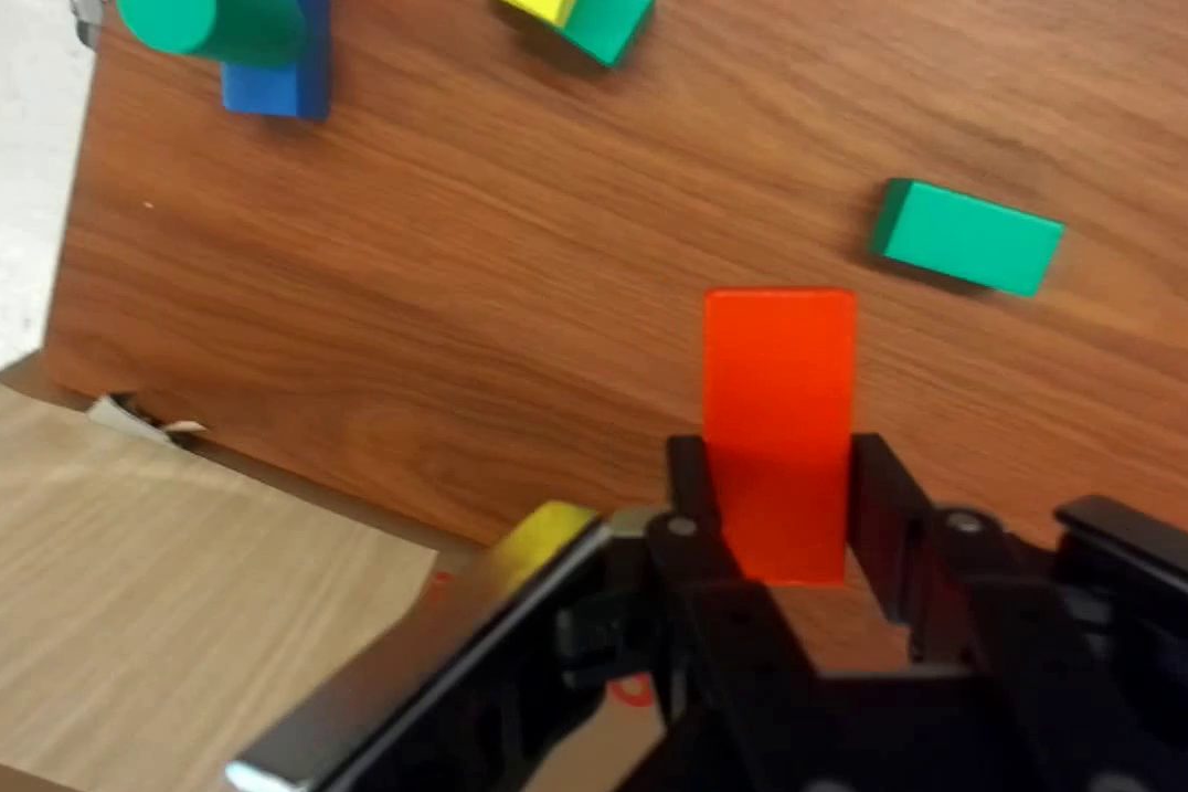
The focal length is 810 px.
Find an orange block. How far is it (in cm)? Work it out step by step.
Position in the image: (778, 387)
Opposite edges: (777, 586), (779, 288)
Span in pixels = √((779 − 777)² + (586 − 288)²) = 298 px
Actual span ≈ 6.0 cm
Distance = focal length × actual span / span in pixels = 810 × 6.0 / 298 = 16.3 cm
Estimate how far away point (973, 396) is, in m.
0.342
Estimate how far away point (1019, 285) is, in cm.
30.4
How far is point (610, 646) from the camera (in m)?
0.119
